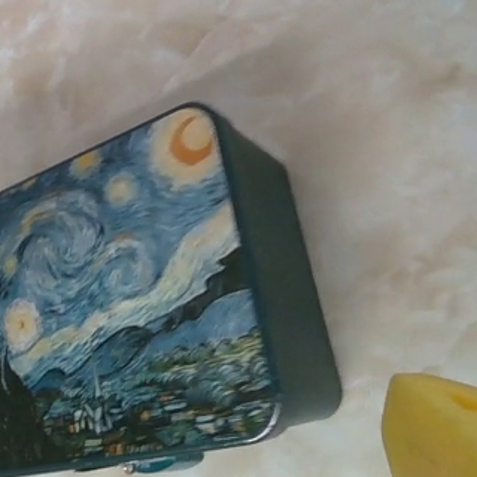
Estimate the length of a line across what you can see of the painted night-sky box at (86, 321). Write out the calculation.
True size ≈ 12.5 cm
Opposite edges: (55, 167), (113, 456)
Apparent size = √((113 − 55)² + (456 − 167)²) = 295 px
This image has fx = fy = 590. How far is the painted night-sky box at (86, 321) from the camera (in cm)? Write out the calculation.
Depth = focal length × true size ÷ apparent size = 590 × 12.5 ÷ 295 = 25.0 cm
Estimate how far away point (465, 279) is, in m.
0.233
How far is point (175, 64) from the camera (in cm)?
34.5
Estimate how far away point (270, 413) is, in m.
0.189
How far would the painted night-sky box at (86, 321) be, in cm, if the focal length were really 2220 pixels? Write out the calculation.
Depth = focal length × true size ÷ apparent size = 2220 × 12.5 ÷ 295 = 94.1 cm
